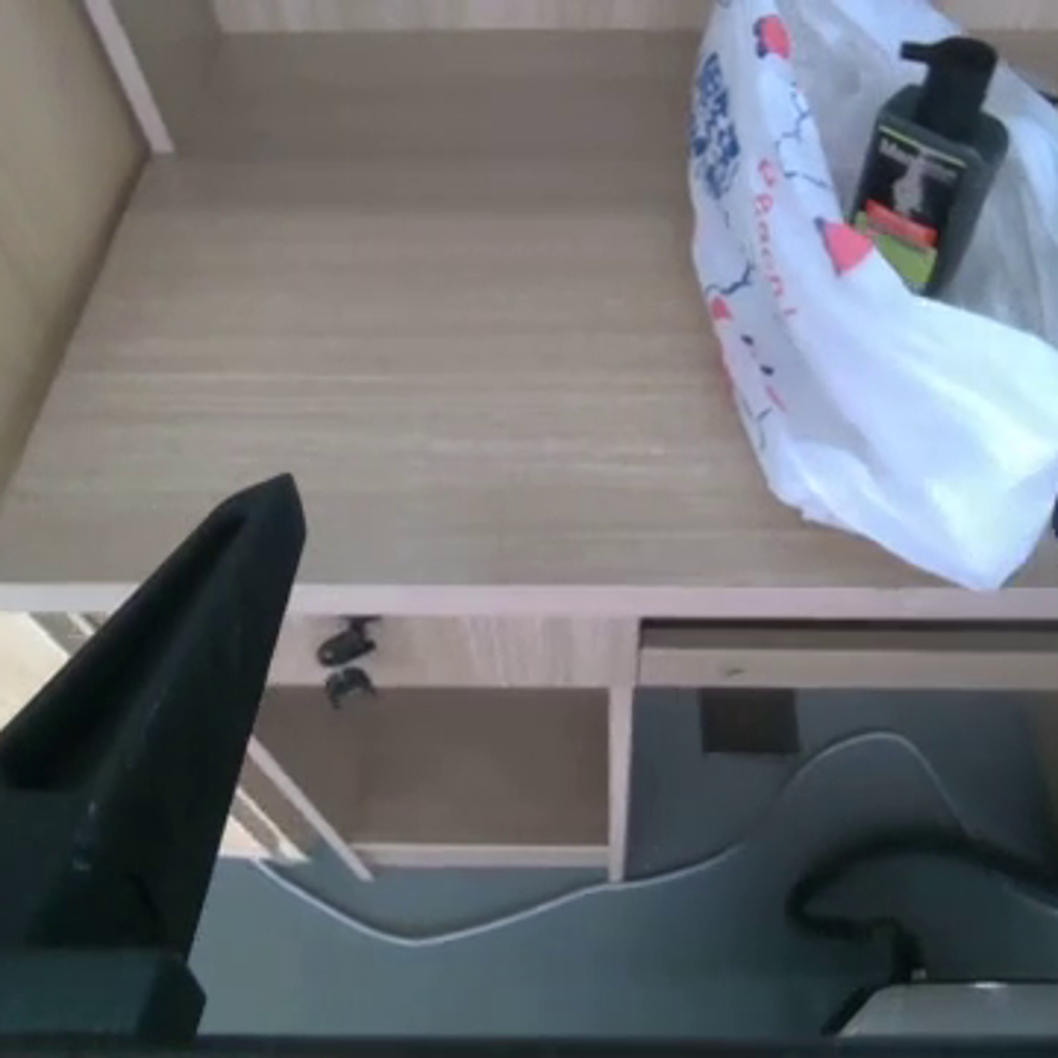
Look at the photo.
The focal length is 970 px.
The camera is 38 cm above the table.
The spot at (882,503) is 4 cm above the table.
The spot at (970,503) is 6 cm above the table.
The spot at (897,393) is 9 cm above the table.
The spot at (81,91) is 6 cm above the table.
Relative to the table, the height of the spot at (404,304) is 0 cm.
